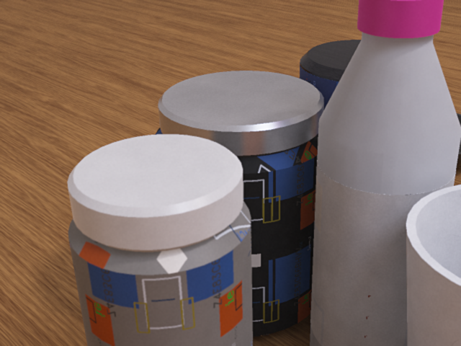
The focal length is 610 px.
Question: How far back from the lens is the jar at pixel (162, 244)?
Answer: 17.6 centimeters.

Question: How far back from the lens is the spot at pixel (262, 301)?
Answer: 29.4 centimeters.

Question: How far back from the lens is the spot at pixel (278, 191)?
Answer: 26.9 centimeters.

